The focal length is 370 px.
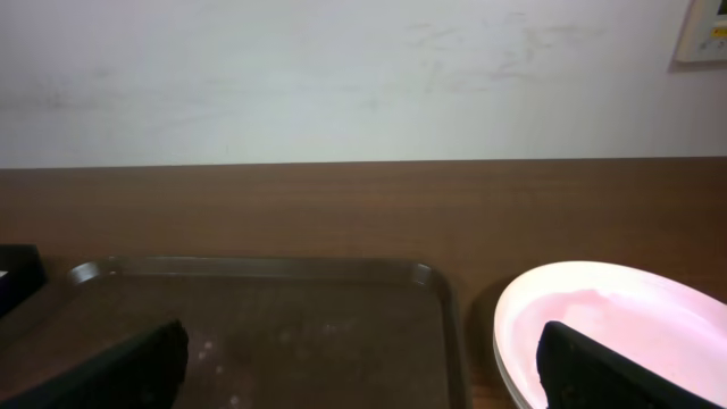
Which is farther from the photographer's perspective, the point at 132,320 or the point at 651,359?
the point at 132,320

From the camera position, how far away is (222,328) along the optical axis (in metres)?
0.33

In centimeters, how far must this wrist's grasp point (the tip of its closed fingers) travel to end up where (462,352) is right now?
21.6

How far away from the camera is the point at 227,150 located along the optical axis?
26.35 inches

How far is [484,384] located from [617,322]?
13.0 centimetres

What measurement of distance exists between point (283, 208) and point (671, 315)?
43.5cm

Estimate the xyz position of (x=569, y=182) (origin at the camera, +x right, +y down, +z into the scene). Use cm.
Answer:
(30.2, -3.0, 52.7)

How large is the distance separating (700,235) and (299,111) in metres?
0.56

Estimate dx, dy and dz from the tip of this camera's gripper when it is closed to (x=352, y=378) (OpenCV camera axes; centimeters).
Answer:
(-0.5, 9.8, 18.2)

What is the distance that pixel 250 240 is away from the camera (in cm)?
45.5

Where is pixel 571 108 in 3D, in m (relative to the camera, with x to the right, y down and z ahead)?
(0.328, -0.147, 0.566)

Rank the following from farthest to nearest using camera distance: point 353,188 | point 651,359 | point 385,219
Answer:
point 353,188, point 385,219, point 651,359

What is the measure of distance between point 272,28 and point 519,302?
510 mm

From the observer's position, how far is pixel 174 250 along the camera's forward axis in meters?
0.45

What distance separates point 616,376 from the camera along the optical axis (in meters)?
0.07

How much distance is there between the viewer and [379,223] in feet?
1.54

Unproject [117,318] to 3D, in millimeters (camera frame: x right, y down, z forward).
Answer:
(-232, 111, 350)

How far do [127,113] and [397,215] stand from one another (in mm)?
529

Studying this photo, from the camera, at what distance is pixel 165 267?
1.333 ft

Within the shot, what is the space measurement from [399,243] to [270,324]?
171 mm

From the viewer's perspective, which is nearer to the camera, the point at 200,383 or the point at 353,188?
the point at 200,383

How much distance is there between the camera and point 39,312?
0.36 metres

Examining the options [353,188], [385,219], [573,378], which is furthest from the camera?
[353,188]

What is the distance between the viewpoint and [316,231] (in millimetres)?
463

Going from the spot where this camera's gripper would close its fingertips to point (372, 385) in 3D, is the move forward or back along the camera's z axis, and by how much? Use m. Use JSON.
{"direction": "forward", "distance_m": 0.176}

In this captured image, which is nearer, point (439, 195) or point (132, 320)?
point (132, 320)

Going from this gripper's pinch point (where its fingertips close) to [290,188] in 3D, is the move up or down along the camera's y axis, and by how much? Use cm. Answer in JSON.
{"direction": "up", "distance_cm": 5.9}
